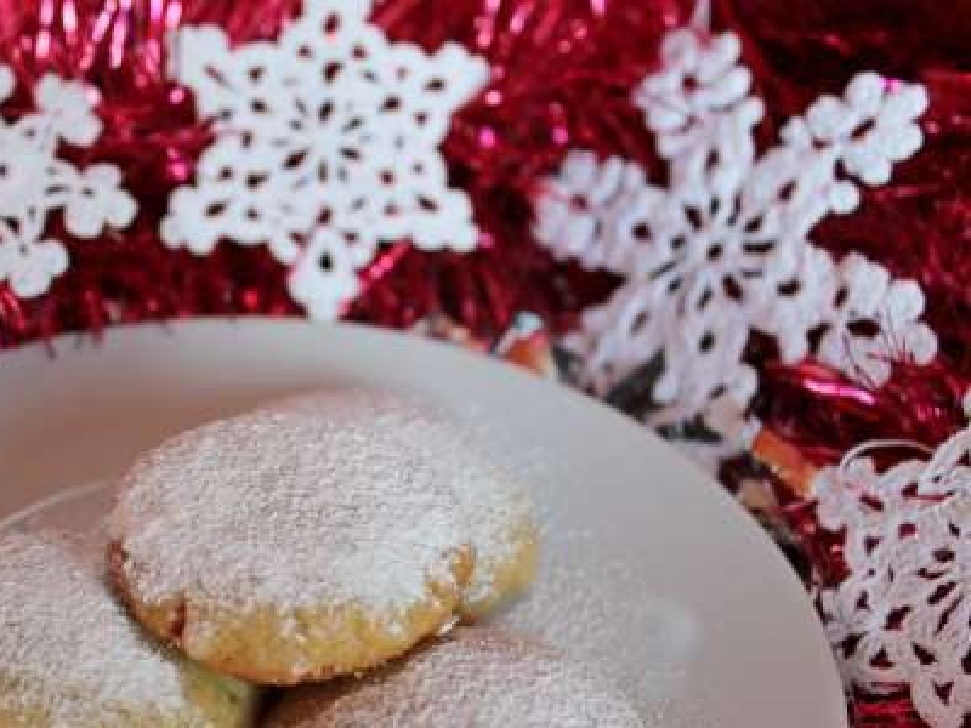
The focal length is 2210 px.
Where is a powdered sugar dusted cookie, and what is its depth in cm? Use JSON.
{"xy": [314, 537], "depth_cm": 36.2}
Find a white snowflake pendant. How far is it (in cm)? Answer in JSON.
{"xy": [736, 239], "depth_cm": 44.1}
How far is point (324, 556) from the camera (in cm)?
35.9
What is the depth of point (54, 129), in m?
0.426
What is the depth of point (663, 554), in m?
0.397
